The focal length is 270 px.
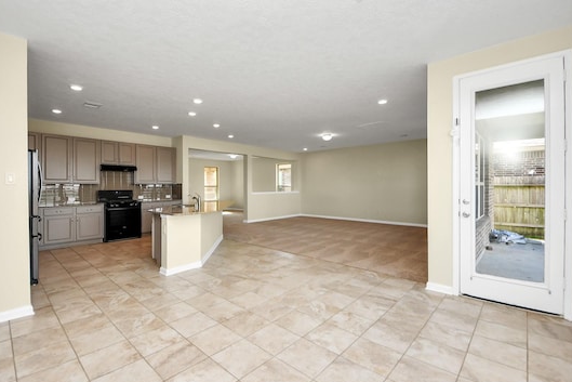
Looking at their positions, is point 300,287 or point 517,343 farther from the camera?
point 300,287

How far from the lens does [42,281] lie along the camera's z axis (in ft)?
10.8

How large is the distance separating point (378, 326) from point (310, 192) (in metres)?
8.28

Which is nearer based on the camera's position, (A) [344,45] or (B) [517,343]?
(B) [517,343]

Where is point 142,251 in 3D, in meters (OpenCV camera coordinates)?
(-2.70, 1.12, 4.92)

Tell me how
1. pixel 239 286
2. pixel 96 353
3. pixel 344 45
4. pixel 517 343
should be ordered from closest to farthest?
1. pixel 96 353
2. pixel 517 343
3. pixel 344 45
4. pixel 239 286

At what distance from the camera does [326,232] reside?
24.1 ft

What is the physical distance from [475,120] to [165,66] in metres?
3.48

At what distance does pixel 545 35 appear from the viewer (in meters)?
2.64

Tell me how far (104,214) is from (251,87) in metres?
4.40

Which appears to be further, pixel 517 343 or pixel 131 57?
pixel 131 57

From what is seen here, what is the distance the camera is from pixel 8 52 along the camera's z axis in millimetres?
2255

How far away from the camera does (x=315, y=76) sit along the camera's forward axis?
347 cm

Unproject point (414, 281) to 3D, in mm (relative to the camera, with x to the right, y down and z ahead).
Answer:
(1606, 1138, 3653)

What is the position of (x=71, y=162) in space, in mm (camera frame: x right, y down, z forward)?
(-4496, -597, 5306)

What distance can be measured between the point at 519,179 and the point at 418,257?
2.39 meters

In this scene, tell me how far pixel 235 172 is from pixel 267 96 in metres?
9.63

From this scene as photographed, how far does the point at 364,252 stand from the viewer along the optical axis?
518cm

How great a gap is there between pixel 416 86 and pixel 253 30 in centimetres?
261

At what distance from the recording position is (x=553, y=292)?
2760 millimetres

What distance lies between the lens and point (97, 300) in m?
2.82

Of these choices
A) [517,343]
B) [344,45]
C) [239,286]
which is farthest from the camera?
[239,286]

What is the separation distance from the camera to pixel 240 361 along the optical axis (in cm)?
195
